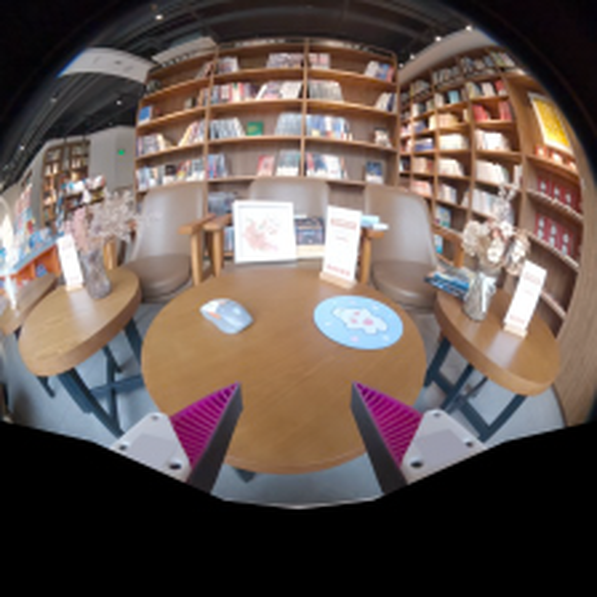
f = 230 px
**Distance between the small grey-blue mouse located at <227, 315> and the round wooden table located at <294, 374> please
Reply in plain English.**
The segment joining the small grey-blue mouse located at <227, 315> and the round wooden table located at <294, 374> has a length of 18.1cm.

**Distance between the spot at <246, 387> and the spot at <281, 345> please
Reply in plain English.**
The segment joining the spot at <246, 387> and the spot at <281, 345> has a length of 11.7cm.

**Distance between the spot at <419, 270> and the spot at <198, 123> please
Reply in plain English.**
The segment joining the spot at <419, 270> and the spot at <198, 123> has a length of 216.3cm.

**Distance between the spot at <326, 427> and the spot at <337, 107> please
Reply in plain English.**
The segment joining the spot at <326, 427> and the spot at <337, 107> has a length of 229.3cm.

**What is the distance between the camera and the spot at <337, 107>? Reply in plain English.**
The distance from the camera to the spot at <337, 107> is 154.9cm.

